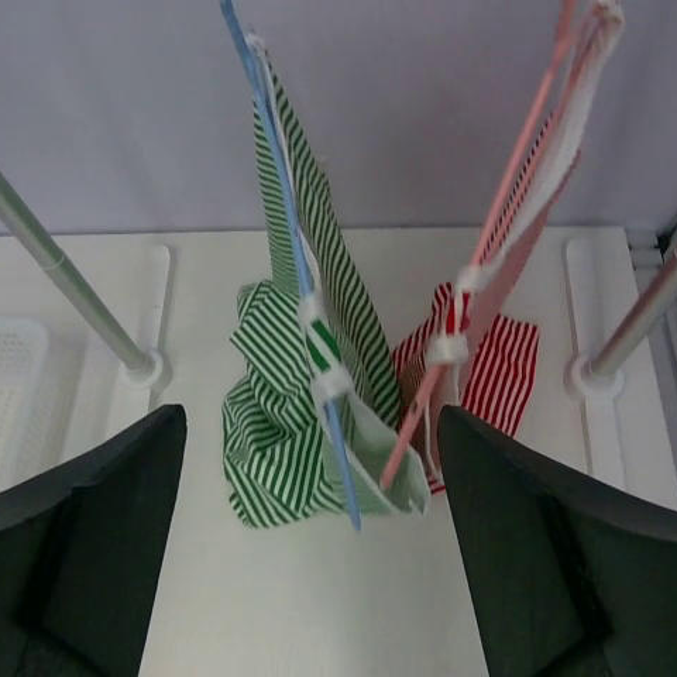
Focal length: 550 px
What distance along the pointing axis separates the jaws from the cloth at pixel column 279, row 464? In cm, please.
Still 17.5 cm.

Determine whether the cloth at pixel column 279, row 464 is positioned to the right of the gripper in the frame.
No

